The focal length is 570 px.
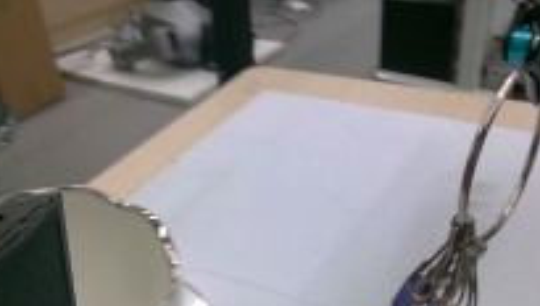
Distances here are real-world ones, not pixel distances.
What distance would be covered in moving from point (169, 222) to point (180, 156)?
0.116 metres

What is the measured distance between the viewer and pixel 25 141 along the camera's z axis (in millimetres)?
2128

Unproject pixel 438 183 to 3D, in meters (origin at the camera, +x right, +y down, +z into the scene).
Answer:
(0.156, 0.028, 0.523)

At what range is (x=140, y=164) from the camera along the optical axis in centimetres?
62.0

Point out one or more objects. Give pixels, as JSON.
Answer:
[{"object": "ring", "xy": [507, 154]}]

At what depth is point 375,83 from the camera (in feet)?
2.551

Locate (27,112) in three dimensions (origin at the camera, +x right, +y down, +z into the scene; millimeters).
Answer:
(-950, -157, 2284)

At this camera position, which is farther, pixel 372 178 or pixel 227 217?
pixel 372 178

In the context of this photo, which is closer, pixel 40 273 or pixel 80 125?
pixel 40 273

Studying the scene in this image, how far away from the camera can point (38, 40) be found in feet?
7.461

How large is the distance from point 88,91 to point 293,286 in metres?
2.265

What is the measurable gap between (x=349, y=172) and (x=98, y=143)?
1665 millimetres

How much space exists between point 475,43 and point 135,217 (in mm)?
2034

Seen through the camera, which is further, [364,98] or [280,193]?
[364,98]

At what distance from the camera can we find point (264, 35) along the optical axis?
3010mm

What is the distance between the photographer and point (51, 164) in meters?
1.960

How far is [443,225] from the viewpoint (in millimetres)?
468

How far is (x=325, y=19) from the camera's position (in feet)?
10.480
